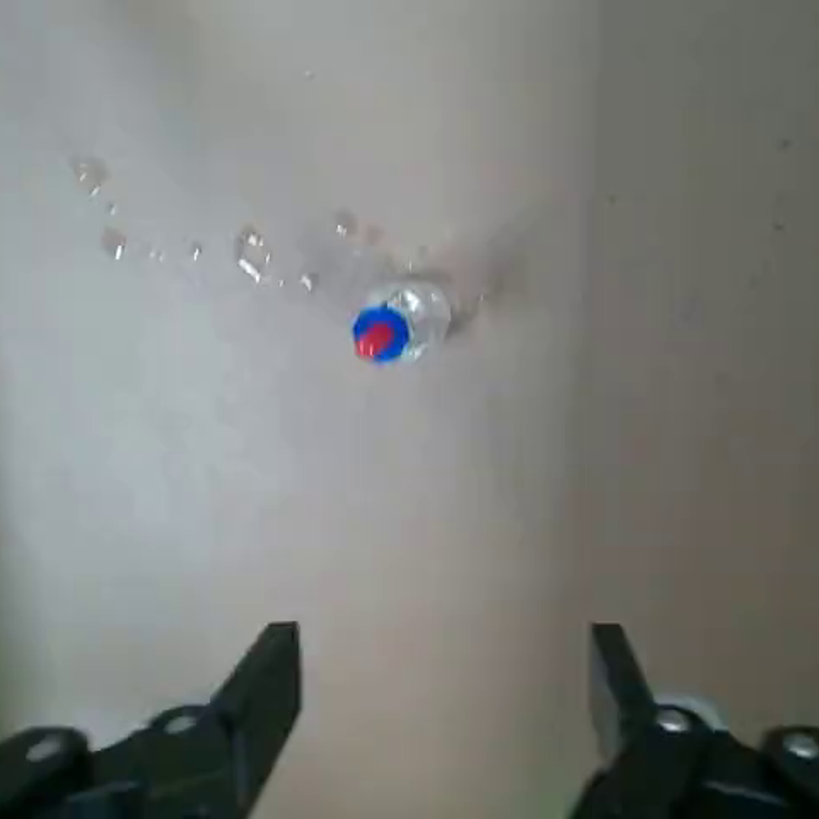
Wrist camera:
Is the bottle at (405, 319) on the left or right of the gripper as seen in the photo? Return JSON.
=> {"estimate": "left"}
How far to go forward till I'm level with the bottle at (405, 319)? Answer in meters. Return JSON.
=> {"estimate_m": 0.270}
